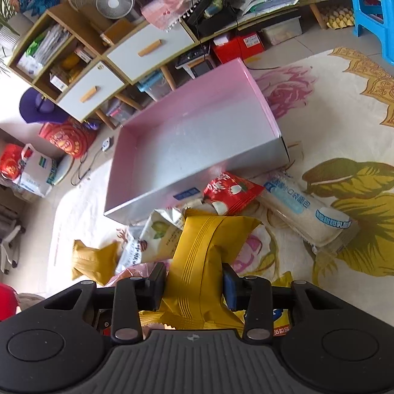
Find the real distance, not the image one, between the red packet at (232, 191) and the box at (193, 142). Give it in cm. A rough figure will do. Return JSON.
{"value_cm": 15}
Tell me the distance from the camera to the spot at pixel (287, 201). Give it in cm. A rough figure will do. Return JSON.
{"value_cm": 20}
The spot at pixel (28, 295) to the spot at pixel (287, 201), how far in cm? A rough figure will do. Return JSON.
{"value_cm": 67}
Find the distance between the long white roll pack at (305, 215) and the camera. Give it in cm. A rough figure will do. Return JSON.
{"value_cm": 18}
